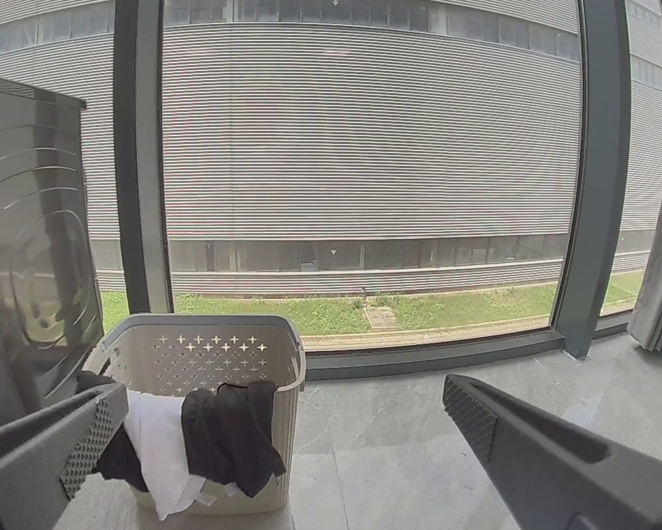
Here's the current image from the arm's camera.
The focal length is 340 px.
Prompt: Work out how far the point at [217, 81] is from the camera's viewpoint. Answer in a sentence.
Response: The range from the camera to the point at [217, 81] is 783 mm.

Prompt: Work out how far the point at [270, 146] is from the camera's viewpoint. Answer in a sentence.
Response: The range from the camera to the point at [270, 146] is 860 mm.

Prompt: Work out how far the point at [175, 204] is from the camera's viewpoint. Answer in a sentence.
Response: The range from the camera to the point at [175, 204] is 858 mm.

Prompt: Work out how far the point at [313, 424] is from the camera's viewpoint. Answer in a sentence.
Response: The range from the camera to the point at [313, 424] is 880 mm.

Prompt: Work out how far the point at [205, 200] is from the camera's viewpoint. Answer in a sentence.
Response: The range from the camera to the point at [205, 200] is 869 mm.

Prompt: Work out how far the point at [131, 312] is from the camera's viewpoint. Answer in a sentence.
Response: The range from the camera to the point at [131, 312] is 808 mm.

